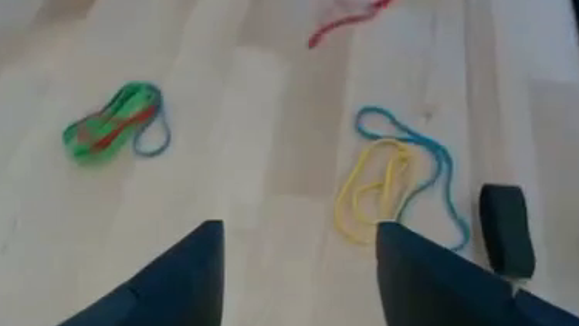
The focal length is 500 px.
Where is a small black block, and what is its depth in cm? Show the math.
Pixel: (501, 200)
Endpoints: (498, 185), (514, 276)
Span in pixels = √((514 − 498)² + (276 − 185)²) = 92 px
Actual span ≈ 5.9 cm
Distance = focal length × actual span / span in pixels = 500 × 5.9 / 92 = 32.1 cm
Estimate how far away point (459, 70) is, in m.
0.404
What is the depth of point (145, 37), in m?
0.434
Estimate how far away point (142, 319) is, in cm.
6.4
